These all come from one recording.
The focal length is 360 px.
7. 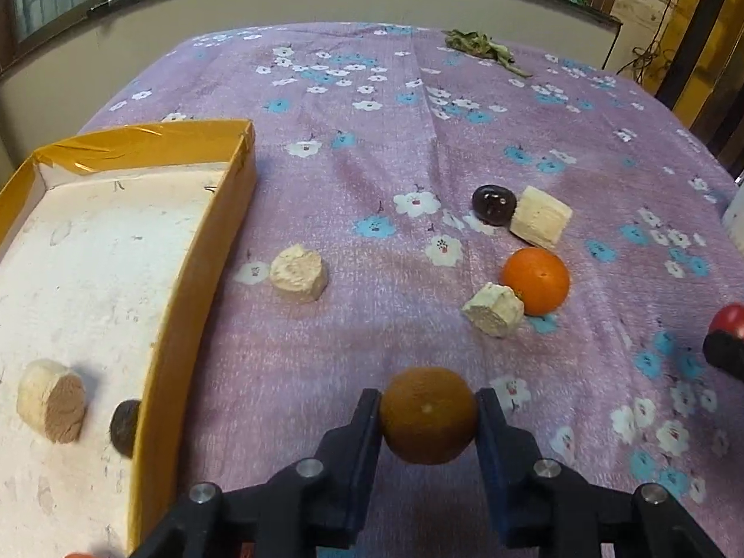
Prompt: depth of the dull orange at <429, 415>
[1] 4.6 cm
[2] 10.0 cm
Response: 2

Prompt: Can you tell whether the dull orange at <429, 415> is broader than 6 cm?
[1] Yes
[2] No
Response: 2

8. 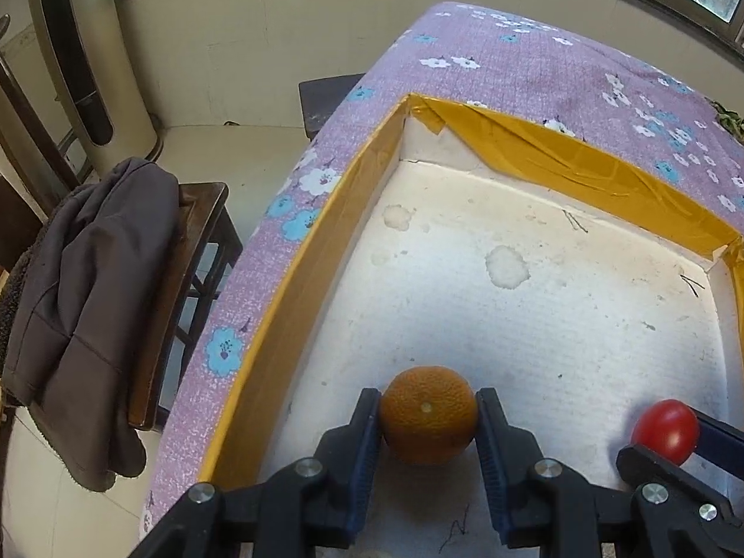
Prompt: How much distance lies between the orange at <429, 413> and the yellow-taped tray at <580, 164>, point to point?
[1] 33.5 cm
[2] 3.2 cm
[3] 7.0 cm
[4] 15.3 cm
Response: 4

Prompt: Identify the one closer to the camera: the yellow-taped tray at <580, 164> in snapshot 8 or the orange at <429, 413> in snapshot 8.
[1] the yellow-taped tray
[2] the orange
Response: 2

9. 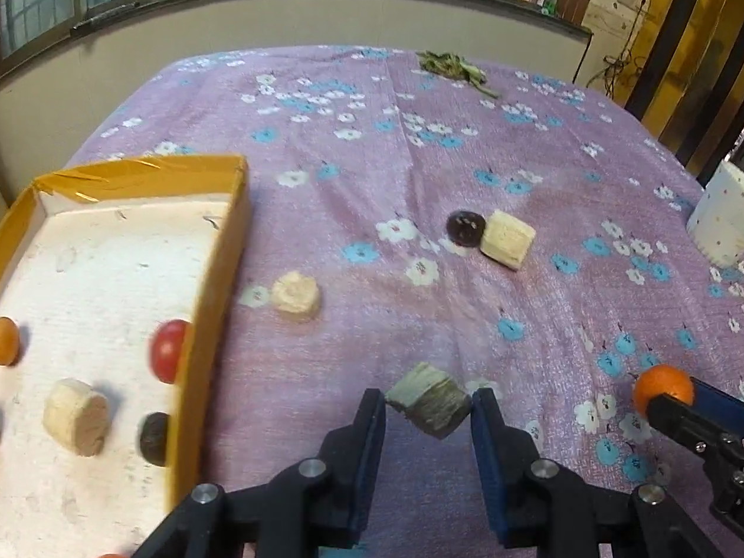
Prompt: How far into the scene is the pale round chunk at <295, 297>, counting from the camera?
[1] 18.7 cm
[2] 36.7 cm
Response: 1

